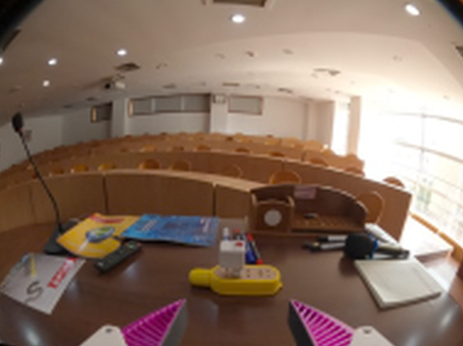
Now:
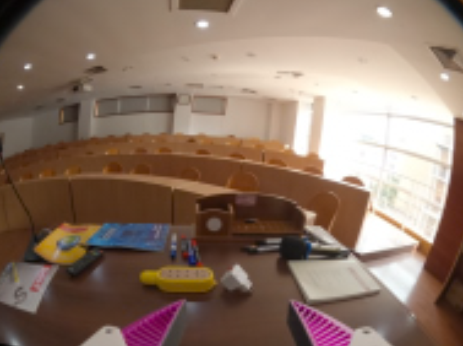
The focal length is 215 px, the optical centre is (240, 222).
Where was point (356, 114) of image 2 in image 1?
[392, 114]
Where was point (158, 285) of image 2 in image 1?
[211, 286]
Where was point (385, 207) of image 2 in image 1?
[422, 210]
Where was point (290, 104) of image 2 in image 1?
[326, 104]
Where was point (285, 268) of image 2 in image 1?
[351, 268]
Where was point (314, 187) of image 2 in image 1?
[358, 187]
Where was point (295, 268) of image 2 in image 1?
[363, 268]
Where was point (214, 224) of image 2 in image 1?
[272, 218]
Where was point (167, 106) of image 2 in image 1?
[203, 106]
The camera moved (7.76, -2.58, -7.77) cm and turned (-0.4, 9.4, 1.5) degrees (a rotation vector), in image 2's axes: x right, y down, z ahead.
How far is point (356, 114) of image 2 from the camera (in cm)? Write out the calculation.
In image 1: (392, 114)
Lens distortion: too large to triangulate
Depth ≈ 461.1 cm
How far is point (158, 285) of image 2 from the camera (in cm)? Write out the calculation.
In image 1: (211, 286)
Lens distortion: too large to triangulate
Depth ≈ 48.1 cm
